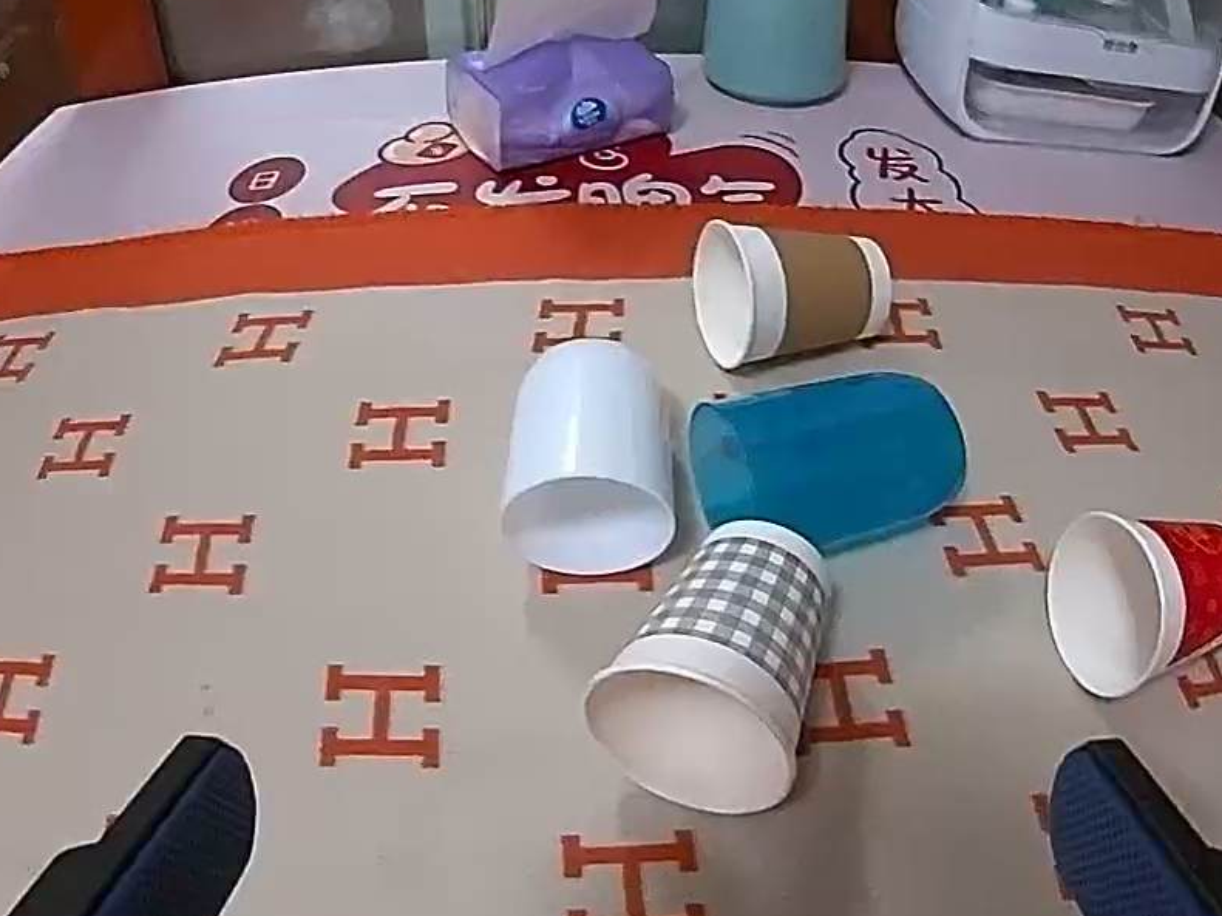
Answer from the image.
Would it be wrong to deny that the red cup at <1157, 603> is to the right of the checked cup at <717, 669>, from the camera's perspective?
Yes.
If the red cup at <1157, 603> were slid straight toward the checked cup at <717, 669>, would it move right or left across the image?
Left.
